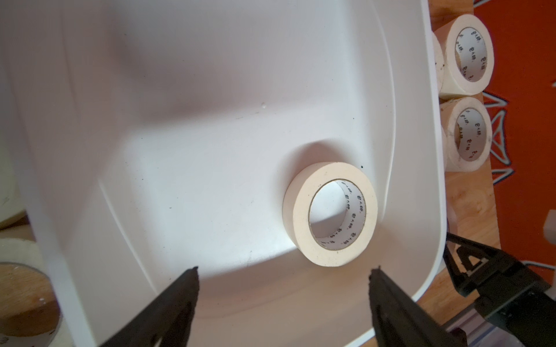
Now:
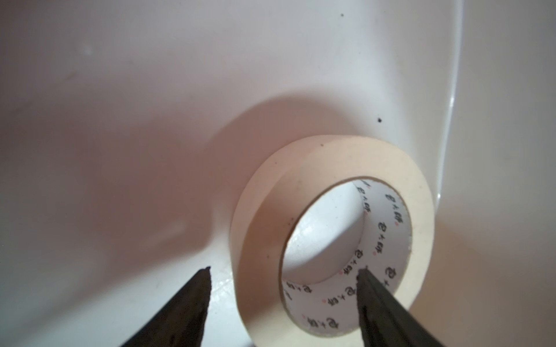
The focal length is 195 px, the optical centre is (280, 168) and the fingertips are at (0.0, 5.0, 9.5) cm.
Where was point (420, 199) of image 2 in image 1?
[371, 201]
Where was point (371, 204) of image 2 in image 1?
[350, 204]
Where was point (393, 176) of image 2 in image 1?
[361, 186]
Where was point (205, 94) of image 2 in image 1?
[293, 133]
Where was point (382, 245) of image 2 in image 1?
[352, 224]
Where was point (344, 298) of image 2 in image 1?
[329, 243]
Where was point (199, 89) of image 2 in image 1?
[292, 130]
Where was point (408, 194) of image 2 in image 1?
[366, 197]
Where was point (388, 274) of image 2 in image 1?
[352, 235]
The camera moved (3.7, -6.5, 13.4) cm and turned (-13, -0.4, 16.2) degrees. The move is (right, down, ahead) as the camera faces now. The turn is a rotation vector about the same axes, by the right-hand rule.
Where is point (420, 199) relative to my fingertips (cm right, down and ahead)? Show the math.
In image 1: (371, 201)
Lens distortion: small
With the camera's turn undone = (371, 201) rotated by (13, 0.4, -16.2) degrees = (372, 130)
Shift in y = 130 - 199 = -69 px
Pixels from centre = 130 - 168 = -38 px
Depth = (focal length * move down - pixels from centre * move ahead) / shift = (195 * (-6.5) - (-38) * 13.4) / (-69) = (-1267.5 - (-509.2)) / (-69) = -758.3 / (-69) = 11.0 cm
Right of the camera = (x - centre x) * depth / focal length = (420 - 280) * 11.0 / 195 = 7.9 cm
Down from the camera = (y - centre y) * depth / focal length = (199 - 168) * 11.0 / 195 = 1.7 cm
Offset = (right, down, depth) - fingertips = (7.9, 1.7, 11.0) - (0.0, 5.0, 9.5) = (7.9, -3.3, 1.5) cm
Would the fingertips close on that exact spot? no
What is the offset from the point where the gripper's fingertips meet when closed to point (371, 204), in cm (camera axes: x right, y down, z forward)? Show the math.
In image 1: (350, 204)
Lens distortion: small
With the camera's turn undone = (350, 204) rotated by (13, 0.4, -16.2) degrees = (352, 139)
Shift in y = 139 - 204 = -65 px
Pixels from centre = 139 - 168 = -29 px
Depth = (focal length * move down - pixels from centre * move ahead) / shift = (195 * (-6.5) - (-29) * 13.4) / (-65) = (-1267.5 - (-388.6)) / (-65) = -878.9 / (-65) = 13.5 cm
Right of the camera = (x - centre x) * depth / focal length = (371 - 280) * 13.5 / 195 = 6.3 cm
Down from the camera = (y - centre y) * depth / focal length = (204 - 168) * 13.5 / 195 = 2.5 cm
Offset = (right, down, depth) - fingertips = (6.3, 2.5, 13.5) - (0.0, 5.0, 9.5) = (6.3, -2.5, 4.0) cm
Would the fingertips close on that exact spot? no
